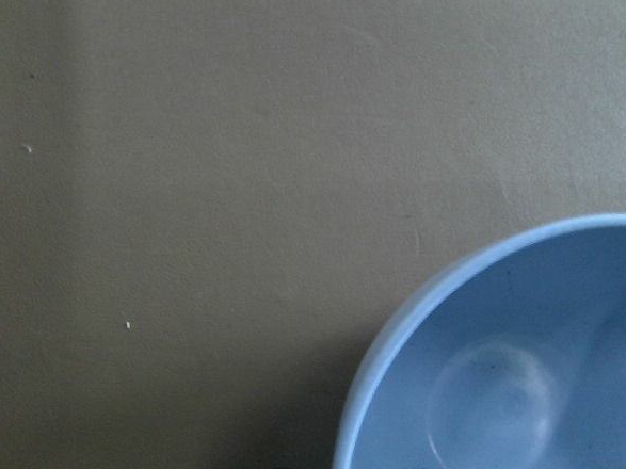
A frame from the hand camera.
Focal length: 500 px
**What's the distance to the spot at pixel [337, 276] from the camera position? Report lengths in centimetres.**
16.5cm

**What is the true 3D distance from the spot at pixel [198, 293] to the spot at pixel [86, 449]? Report lengths in centimetres.**
6.0cm

**How far off is the spot at pixel [86, 449] from whoever took this picture? Report lengths in centimetres.**
15.7cm

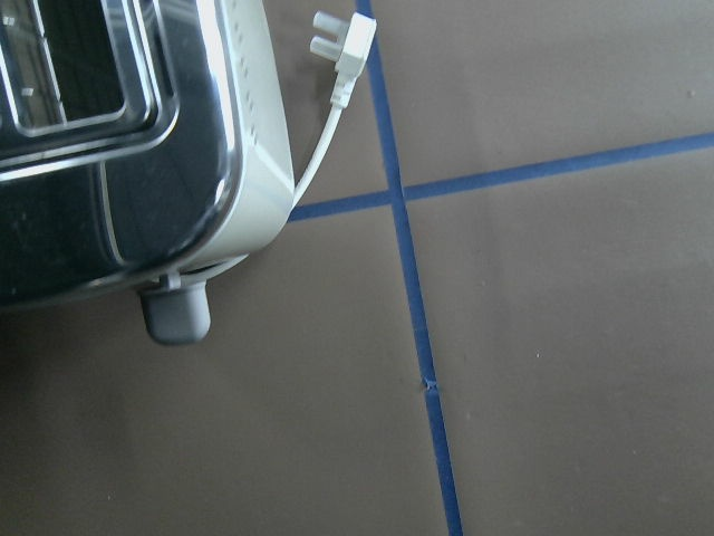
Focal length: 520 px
**What's the distance to the spot at pixel [503, 511] from the camera position? Report lengths in centimetres.**
36.4cm

**What is the true 3D distance from the spot at pixel [328, 226] to the spot at pixel [503, 511]? Report lengths in centimetres.**
23.4cm

**How far off is the spot at pixel [686, 183] from whoever took this picture? Report lengths in centimetres.**
34.8cm

